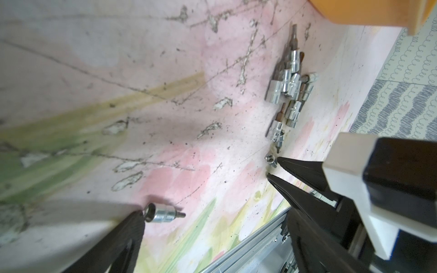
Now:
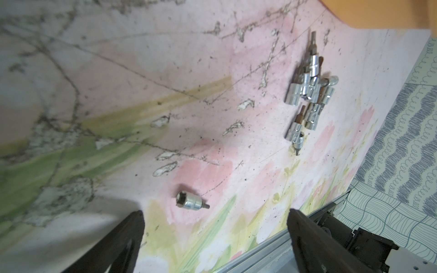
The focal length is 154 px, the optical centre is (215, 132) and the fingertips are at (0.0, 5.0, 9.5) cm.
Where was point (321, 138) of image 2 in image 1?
[302, 134]
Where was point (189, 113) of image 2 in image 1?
[154, 115]
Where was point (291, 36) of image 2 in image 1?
[271, 28]
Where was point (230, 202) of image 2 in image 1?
[209, 206]
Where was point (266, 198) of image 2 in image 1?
[248, 198]
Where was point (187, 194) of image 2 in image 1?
[157, 206]
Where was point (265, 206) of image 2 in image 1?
[247, 204]
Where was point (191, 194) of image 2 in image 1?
[162, 206]
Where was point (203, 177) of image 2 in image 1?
[176, 185]
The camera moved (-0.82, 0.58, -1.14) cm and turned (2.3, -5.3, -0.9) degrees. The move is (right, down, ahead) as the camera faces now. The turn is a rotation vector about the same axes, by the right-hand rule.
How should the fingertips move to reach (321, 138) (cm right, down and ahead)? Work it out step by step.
Match in image 1: (302, 134)
Lens distortion: small
Without the rotation = (302, 134) rotated by (-2.3, 5.3, 0.9) degrees = (322, 142)
Disparity in y = 142 − 138 = 4 px, too small to triangulate
Depth ≈ 23.6 cm
Right of the camera ≈ 16.4 cm
Down from the camera ≈ 0.8 cm
From the fingertips = (right, down, depth) − fingertips = (16.4, 0.8, 23.6) − (0.0, 5.0, 9.5) = (16.4, -4.2, 14.1) cm
Would closing now pinch that exact spot? no
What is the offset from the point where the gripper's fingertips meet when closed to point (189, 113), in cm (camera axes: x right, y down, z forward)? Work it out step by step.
Match in image 1: (154, 115)
Lens distortion: small
Without the rotation = (154, 115) rotated by (-2.3, 5.3, 0.9) degrees = (170, 121)
Disparity in x = 170 − 189 = -19 px
Pixels from centre = 170 − 215 = -45 px
Depth = (focal length × move right − pixels from centre × move ahead) ÷ disparity = (154 × (-0.82) − (-45) × (-1.14)) ÷ (-19) = (-126.28 − 51.3) ÷ (-19) = -177.58 ÷ (-19) = 9.3 cm
Right of the camera = (x − centre x) × depth ÷ focal length = (189 − 215) × 9.3 ÷ 154 = -1.6 cm
Down from the camera = (y − centre y) × depth ÷ focal length = (113 − 132) × 9.3 ÷ 154 = -1.1 cm
From the fingertips = (right, down, depth) − fingertips = (-1.6, -1.1, 9.3) − (0.0, 5.0, 9.5) = (-1.6, -6.1, -0.2) cm
Would closing now pinch that exact spot? no
